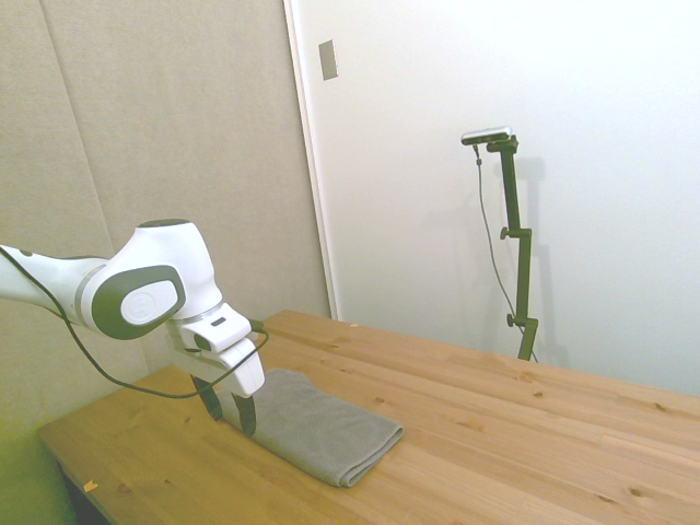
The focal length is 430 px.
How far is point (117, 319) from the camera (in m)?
0.51
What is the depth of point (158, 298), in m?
0.54
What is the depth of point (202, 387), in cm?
70.5
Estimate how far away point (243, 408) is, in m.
0.65
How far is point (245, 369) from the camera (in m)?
0.60
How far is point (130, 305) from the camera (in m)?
0.51
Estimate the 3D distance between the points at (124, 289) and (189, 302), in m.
0.10
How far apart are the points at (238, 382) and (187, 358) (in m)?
0.13
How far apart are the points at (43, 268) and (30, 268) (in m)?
0.01
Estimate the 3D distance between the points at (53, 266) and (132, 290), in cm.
13.8
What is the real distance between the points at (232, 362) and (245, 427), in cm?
14.0
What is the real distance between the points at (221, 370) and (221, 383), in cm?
2.8
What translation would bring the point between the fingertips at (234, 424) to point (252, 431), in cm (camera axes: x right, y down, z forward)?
3.6, -0.2, -3.2
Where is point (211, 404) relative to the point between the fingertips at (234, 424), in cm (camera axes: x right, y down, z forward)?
-4.1, -3.1, 1.1
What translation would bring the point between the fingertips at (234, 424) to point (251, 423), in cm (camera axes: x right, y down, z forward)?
3.6, -1.6, -3.8
